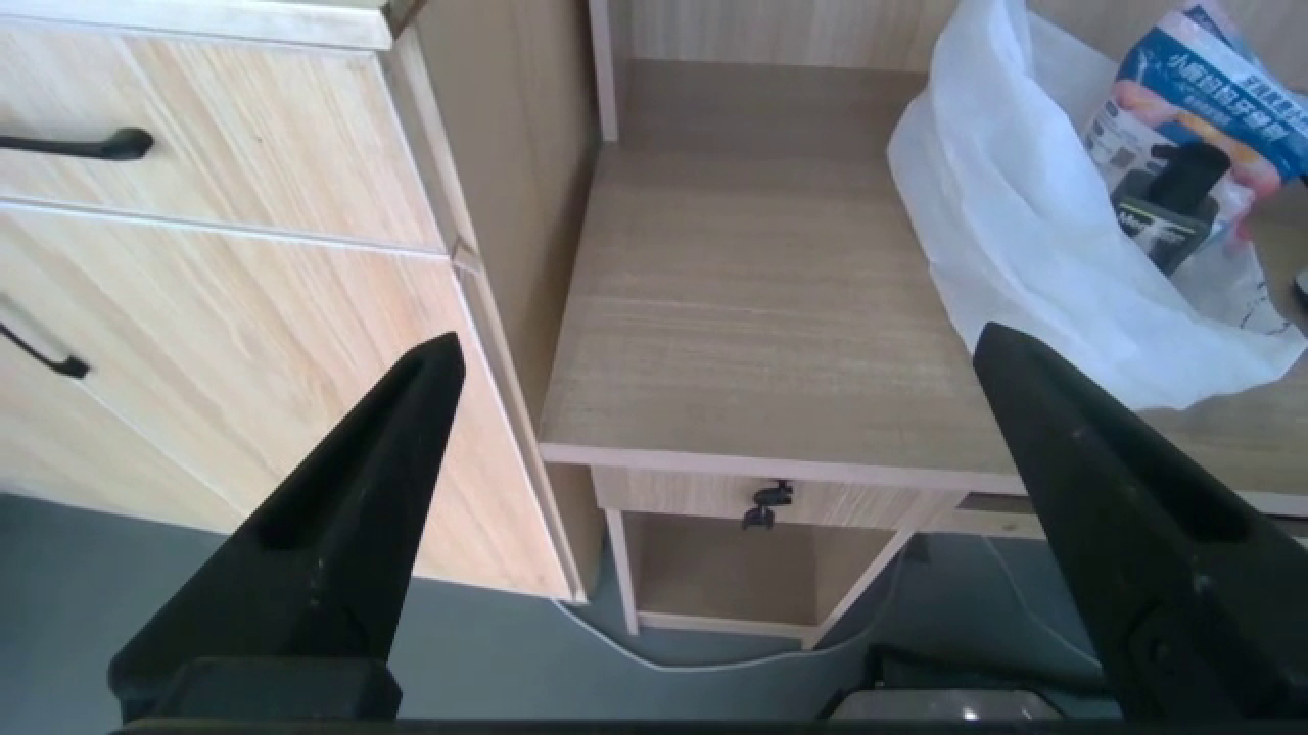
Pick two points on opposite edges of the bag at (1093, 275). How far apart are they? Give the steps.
True size ≈ 30.7 cm
Edge pixels: (932, 62), (1191, 405)
Size in pixels = √((1191 − 932)² + (405 − 62)²) = 430 px
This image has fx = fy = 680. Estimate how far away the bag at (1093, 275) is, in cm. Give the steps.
Distance = focal length × true size ÷ size in pixels = 680 × 30.7 ÷ 430 = 48.5 cm
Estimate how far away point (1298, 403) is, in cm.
48.2
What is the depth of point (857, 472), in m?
0.457
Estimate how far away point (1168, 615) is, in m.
0.081
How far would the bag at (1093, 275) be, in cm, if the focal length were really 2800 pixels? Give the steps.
Distance = focal length × true size ÷ size in pixels = 2800 × 30.7 ÷ 430 = 199.9 cm
